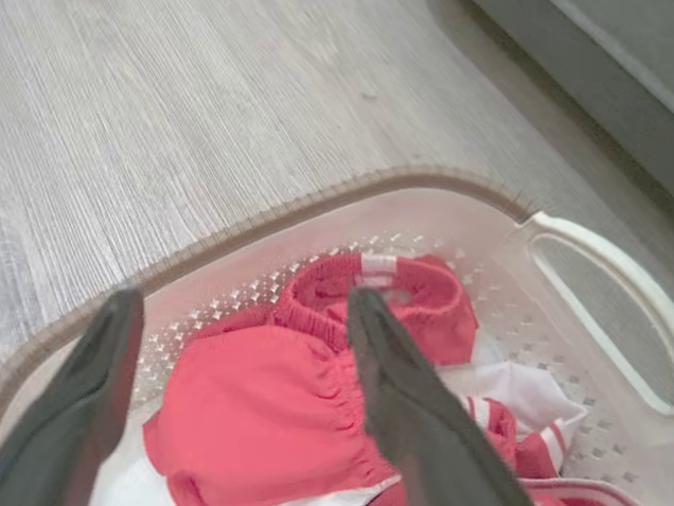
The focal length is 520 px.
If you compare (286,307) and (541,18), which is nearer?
(286,307)

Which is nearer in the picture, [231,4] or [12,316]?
[12,316]

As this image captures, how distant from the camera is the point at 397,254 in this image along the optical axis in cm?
31.9

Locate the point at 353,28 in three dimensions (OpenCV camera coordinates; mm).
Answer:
(15, -231, 534)

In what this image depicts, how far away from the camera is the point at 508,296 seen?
0.31m

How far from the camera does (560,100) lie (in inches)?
20.56

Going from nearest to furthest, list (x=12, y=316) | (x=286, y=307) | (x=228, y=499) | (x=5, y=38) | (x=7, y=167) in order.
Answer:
(x=228, y=499)
(x=286, y=307)
(x=12, y=316)
(x=7, y=167)
(x=5, y=38)

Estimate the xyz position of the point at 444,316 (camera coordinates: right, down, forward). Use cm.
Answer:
(5.4, 3.3, 28.0)

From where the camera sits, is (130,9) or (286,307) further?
(130,9)

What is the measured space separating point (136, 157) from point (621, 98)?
38.6cm

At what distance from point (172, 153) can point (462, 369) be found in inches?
11.67

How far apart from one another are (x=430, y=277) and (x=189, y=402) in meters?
0.15

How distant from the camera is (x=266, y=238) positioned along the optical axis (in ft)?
0.87

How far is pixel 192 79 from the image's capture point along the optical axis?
48.1 centimetres

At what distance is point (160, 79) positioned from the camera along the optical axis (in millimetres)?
476

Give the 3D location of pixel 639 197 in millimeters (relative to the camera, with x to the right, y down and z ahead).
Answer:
(260, -49, 487)

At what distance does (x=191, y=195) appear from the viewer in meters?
0.43

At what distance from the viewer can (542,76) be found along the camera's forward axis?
532 millimetres

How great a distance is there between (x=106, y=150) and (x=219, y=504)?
1.074 ft

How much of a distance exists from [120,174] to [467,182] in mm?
298

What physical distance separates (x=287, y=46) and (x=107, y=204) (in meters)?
0.24

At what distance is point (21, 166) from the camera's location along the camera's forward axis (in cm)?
41.8

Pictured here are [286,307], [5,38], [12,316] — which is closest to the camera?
[286,307]
